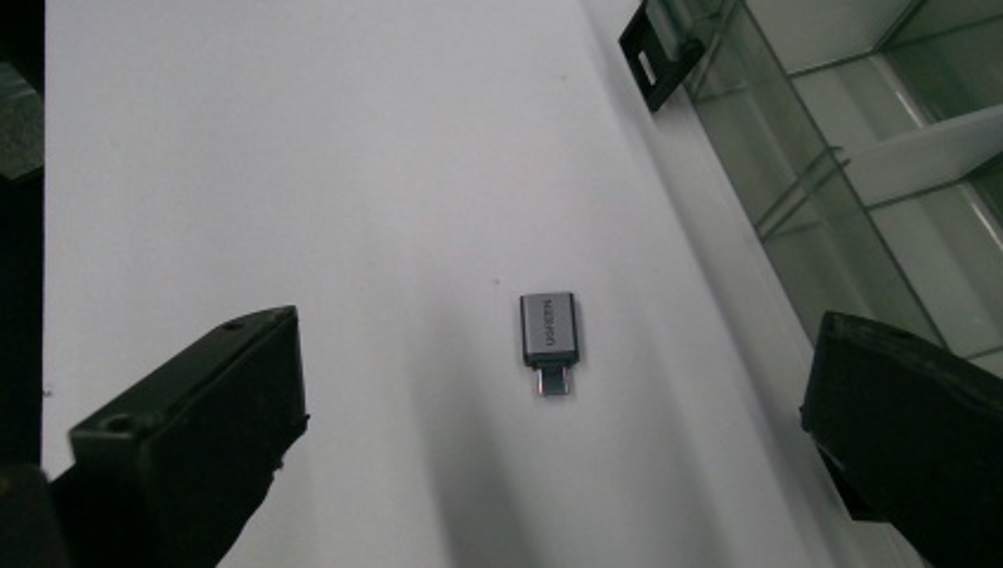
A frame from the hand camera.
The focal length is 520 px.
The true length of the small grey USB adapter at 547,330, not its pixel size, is 26 millimetres.
